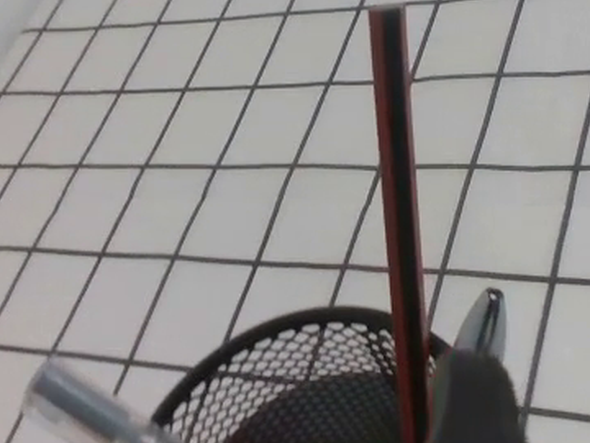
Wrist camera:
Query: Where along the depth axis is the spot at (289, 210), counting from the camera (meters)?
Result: About 0.395 m.
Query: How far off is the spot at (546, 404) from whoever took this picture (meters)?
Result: About 0.292 m.
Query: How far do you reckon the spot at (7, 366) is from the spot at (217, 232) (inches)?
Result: About 3.8 in.
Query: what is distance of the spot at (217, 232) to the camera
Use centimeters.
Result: About 40.4 cm.
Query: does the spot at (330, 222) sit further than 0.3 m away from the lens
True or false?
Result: True.
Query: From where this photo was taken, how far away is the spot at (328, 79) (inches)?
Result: About 17.0 in.
